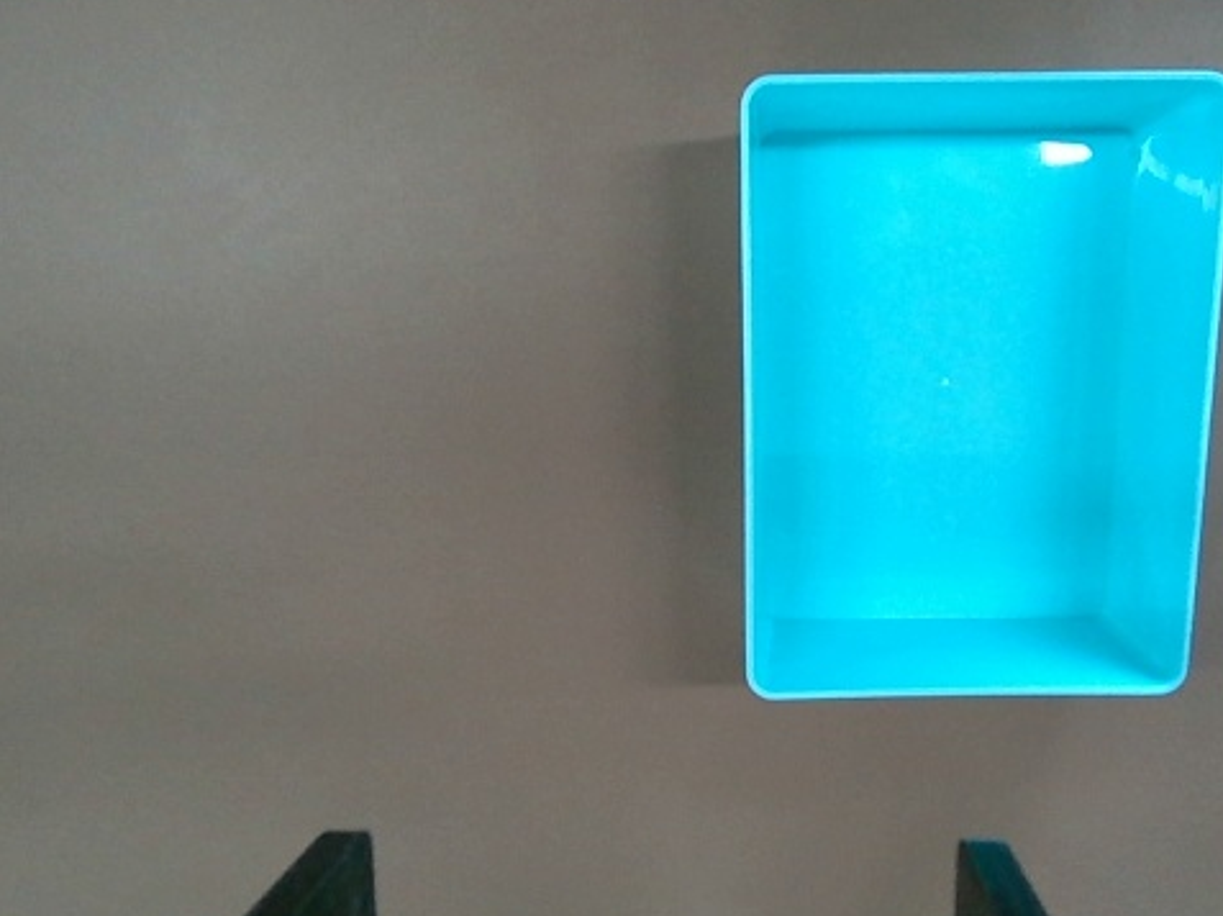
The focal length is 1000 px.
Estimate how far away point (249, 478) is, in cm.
61.9
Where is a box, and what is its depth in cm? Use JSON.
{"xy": [1175, 393], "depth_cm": 53.7}
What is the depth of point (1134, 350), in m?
0.587
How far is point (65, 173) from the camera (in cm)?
58.1
